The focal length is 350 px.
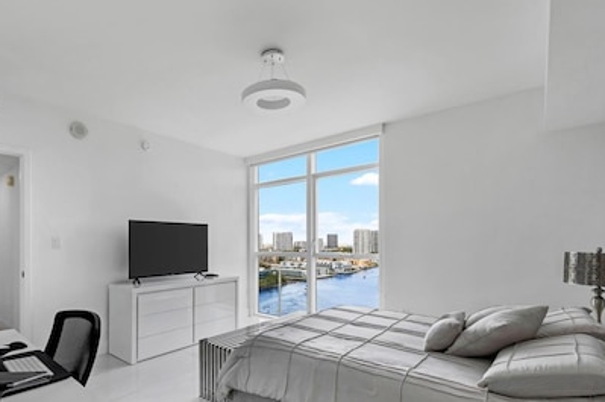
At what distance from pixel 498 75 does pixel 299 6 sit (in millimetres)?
1875

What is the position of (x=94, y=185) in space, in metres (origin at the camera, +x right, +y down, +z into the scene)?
(-2.24, -0.15, 3.52)

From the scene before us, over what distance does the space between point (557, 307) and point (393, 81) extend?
242 centimetres

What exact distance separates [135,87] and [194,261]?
7.06 feet

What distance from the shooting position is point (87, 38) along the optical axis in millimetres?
2323

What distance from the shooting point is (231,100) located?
3.42 m

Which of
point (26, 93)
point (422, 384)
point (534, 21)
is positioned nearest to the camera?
point (422, 384)

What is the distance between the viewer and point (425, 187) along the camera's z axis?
400 cm

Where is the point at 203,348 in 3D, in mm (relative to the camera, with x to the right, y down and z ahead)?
(-772, 1139, 2486)

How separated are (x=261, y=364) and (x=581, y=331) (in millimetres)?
1669

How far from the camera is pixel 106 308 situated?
3.47 metres

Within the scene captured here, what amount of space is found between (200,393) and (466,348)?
1.87 m

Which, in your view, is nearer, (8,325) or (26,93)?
(26,93)

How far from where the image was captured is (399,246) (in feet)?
13.4

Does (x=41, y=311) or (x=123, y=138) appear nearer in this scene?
(x=41, y=311)

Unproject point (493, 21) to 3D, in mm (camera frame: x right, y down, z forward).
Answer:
(1123, -1053, 2493)

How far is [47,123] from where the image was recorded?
3.20 m

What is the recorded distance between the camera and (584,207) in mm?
3271

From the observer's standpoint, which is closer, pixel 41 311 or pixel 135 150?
pixel 41 311

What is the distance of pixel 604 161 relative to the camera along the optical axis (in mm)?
3251

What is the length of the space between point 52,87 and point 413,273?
12.9 ft

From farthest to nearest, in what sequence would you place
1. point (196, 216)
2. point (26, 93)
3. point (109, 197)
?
1. point (196, 216)
2. point (109, 197)
3. point (26, 93)

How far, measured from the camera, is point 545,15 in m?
2.44
